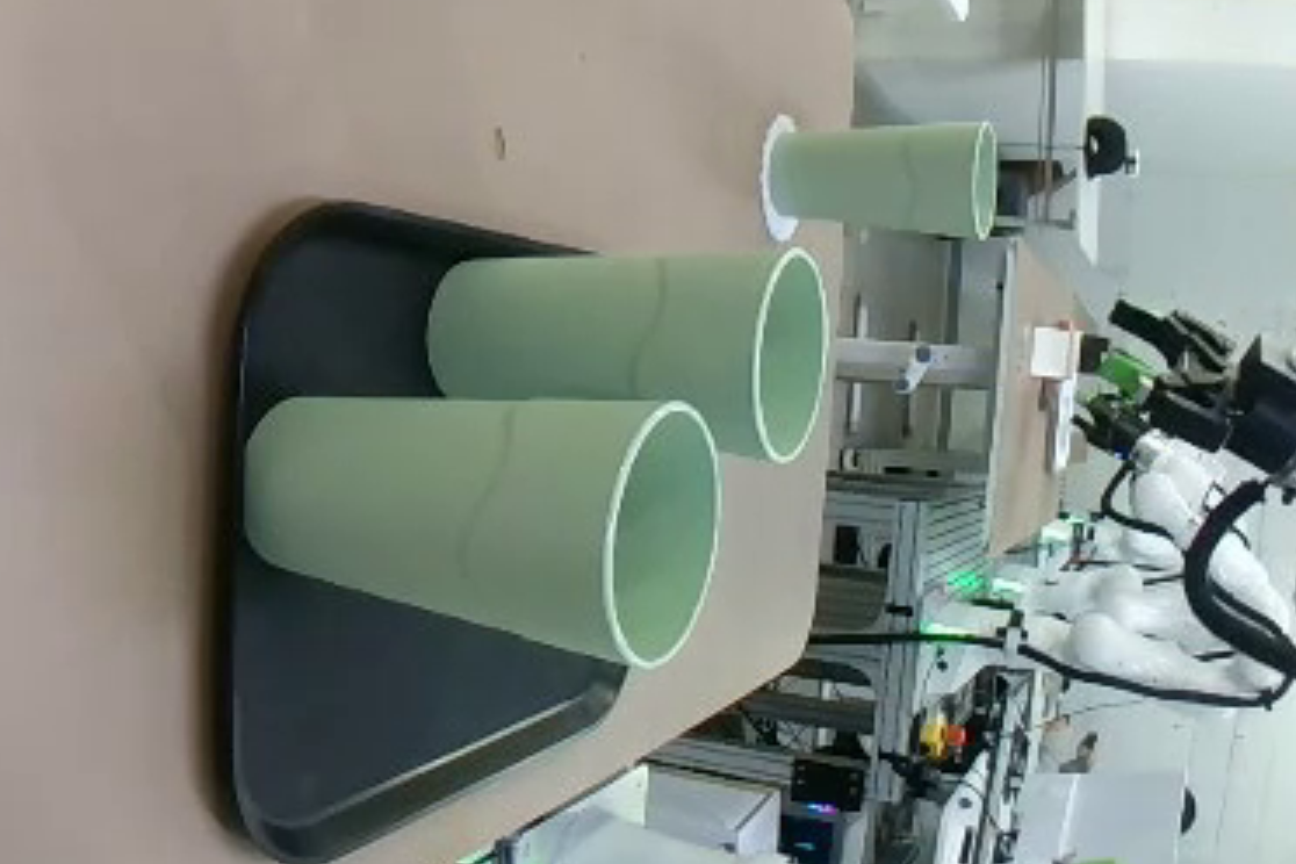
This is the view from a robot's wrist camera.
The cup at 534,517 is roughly 71 mm across.
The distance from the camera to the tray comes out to 522 mm.
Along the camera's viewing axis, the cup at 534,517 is 375 mm out.
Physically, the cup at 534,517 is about 170 mm in length.
